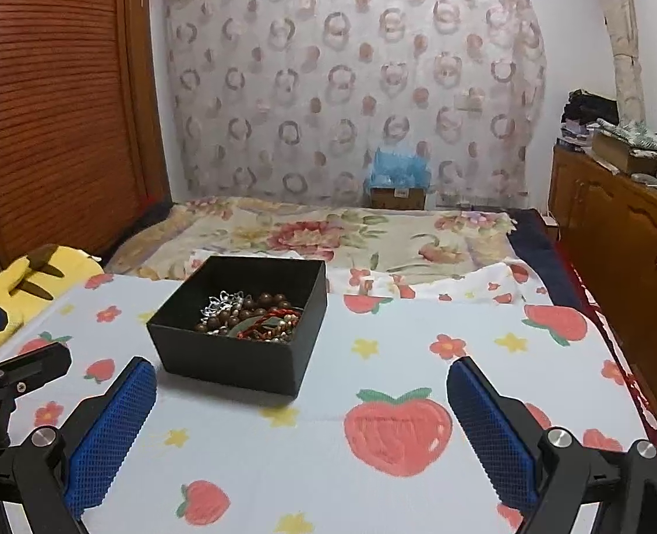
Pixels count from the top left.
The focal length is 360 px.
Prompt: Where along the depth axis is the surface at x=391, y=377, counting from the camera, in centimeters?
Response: Roughly 28.9 cm.

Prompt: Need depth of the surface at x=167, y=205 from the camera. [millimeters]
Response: The surface at x=167, y=205 sits about 1391 mm away.

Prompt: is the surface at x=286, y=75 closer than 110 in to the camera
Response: yes

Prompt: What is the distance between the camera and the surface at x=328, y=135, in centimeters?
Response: It's about 203.2 cm away.

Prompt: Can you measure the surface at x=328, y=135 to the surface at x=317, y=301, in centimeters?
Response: It's about 188.7 cm.

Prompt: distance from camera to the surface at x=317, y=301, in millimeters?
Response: Approximately 326 mm.

